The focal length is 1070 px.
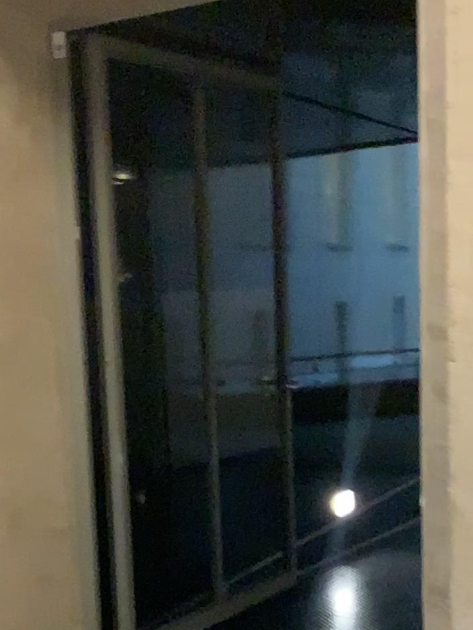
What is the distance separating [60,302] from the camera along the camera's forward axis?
4134 millimetres

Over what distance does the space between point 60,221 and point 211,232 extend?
95 centimetres

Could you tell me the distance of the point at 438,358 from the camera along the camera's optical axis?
2780mm

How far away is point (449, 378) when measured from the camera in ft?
8.94

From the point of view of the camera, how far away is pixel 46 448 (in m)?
4.06

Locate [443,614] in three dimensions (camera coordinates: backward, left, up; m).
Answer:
(-2.77, -0.54, -0.78)

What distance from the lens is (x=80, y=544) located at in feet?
13.7

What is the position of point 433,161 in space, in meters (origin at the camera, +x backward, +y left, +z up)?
(-2.81, -0.50, 0.38)

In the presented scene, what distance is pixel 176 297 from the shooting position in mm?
4652

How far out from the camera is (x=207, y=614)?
15.6ft

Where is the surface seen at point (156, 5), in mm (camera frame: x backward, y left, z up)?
(-3902, 286, 1089)

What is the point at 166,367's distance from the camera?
4560 mm

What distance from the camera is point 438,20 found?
9.09 feet
